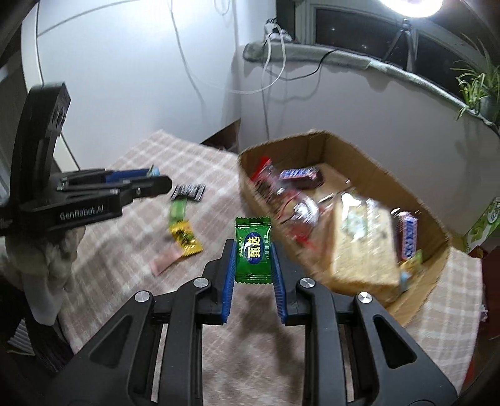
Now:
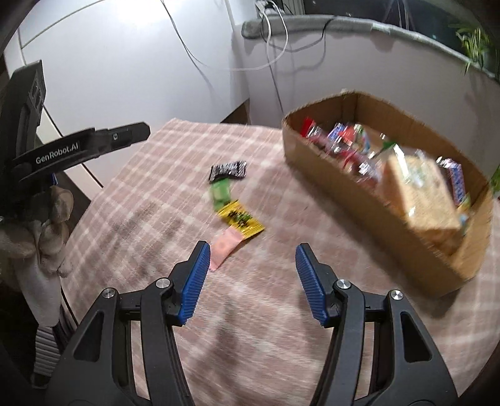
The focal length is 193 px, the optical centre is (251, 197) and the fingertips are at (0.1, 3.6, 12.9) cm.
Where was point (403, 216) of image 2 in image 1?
[328, 264]
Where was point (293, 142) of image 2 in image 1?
[242, 179]
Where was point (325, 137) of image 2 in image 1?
[274, 177]
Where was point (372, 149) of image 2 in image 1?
[330, 191]
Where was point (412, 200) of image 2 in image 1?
[341, 250]
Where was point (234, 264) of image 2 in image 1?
[172, 274]
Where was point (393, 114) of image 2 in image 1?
[358, 159]
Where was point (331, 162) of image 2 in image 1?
[261, 205]
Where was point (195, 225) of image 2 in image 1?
[151, 235]
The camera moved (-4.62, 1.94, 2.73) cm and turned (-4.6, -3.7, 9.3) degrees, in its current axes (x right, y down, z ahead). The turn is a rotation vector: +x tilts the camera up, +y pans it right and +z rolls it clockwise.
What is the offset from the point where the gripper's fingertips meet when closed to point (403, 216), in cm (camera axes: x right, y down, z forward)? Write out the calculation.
In image 1: (328, 264)
Lens distortion: too large to triangulate
Depth ≈ 13.2 cm
Right of the camera ≈ 13.6 cm
Down from the camera ≈ 1.7 cm
Offset = (right, down, depth) − fingertips = (13.6, 1.7, 13.2) − (0.1, 3.6, 12.9) = (13.5, -1.9, 0.3) cm
Between the fingers? no
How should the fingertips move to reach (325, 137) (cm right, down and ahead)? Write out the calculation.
In image 1: (274, 177)
Lens distortion: too large to triangulate
Depth ≈ 19.8 cm
Right of the camera ≈ 8.3 cm
Down from the camera ≈ -6.7 cm
Offset = (right, down, depth) − fingertips = (8.3, -6.7, 19.8) − (0.1, 3.6, 12.9) = (8.2, -10.3, 6.9) cm
Between the fingers? no
